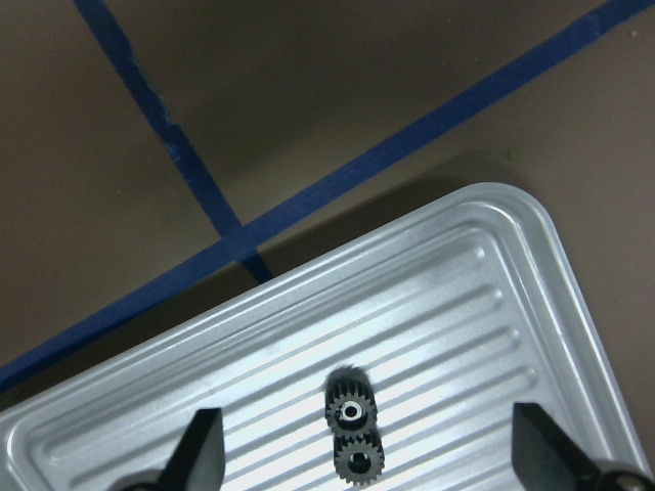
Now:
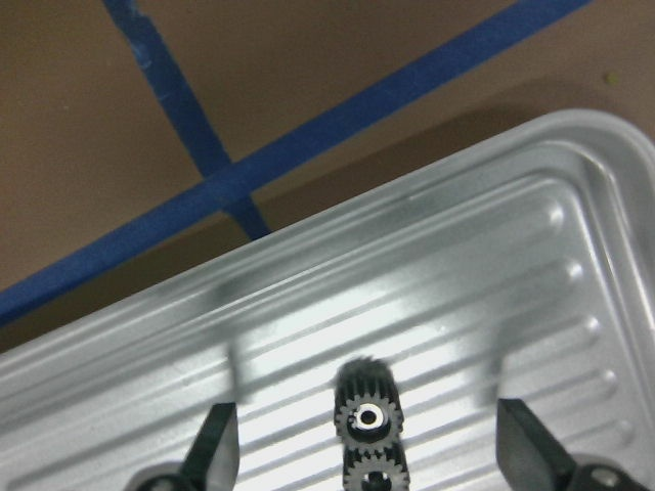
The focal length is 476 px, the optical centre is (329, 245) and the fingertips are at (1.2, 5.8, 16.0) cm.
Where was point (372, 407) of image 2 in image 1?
[353, 404]
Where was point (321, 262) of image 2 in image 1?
[311, 296]
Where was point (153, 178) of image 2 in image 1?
[183, 240]
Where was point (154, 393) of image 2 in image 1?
[186, 402]
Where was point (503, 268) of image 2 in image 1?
[444, 294]
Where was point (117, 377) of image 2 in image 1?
[157, 391]
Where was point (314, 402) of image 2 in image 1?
[310, 402]
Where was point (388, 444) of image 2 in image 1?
[366, 431]
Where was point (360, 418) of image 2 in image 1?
[345, 413]
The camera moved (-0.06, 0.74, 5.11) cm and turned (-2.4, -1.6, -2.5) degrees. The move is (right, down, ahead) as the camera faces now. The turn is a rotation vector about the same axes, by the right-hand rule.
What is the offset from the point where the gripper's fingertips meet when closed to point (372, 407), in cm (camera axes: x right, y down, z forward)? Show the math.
Same point in image 1: (353, 404)
Lens distortion: small
With the camera's turn undone = (353, 404) rotated by (2.4, 1.6, 2.5) degrees = (359, 384)
Disparity in y = 384 - 407 = -23 px
Pixels from centre = 384 - 245 = 139 px
Depth = (focal length * move down - pixels from centre * move ahead) / disparity = (476 * 0.74 - 139 * 5.11) / (-23) = (352.24 - 710.29) / (-23) = -358.05 / (-23) = 15.6 cm
Right of the camera = (x - centre x) * depth / focal length = (372 - 329) * 15.6 / 476 = 1.4 cm
Down from the camera = (y - centre y) * depth / focal length = (407 - 245) * 15.6 / 476 = 5.3 cm
Offset = (right, down, depth) - fingertips = (1.4, 5.3, 15.6) - (1.2, 5.8, 16.0) = (0.2, -0.5, -0.4) cm
Between the fingers? yes
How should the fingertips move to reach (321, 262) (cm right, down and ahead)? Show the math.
Same point in image 1: (311, 296)
Lens distortion: small
With the camera's turn undone = (311, 296) rotated by (2.4, 1.6, 2.5) degrees = (323, 275)
Disparity in y = 275 - 262 = 13 px
Pixels from centre = 275 - 245 = 30 px
Depth = (focal length * move down - pixels from centre * move ahead) / disparity = (476 * 0.74 - 30 * 5.11) / 13 = (352.24 - 153.3) / 13 = 198.94 / 13 = 15.3 cm
Right of the camera = (x - centre x) * depth / focal length = (321 - 329) * 15.3 / 476 = -0.3 cm
Down from the camera = (y - centre y) * depth / focal length = (262 - 245) * 15.3 / 476 = 0.5 cm
Offset = (right, down, depth) - fingertips = (-0.3, 0.5, 15.3) - (1.2, 5.8, 16.0) = (-1.5, -5.3, -0.7) cm
Between the fingers? no
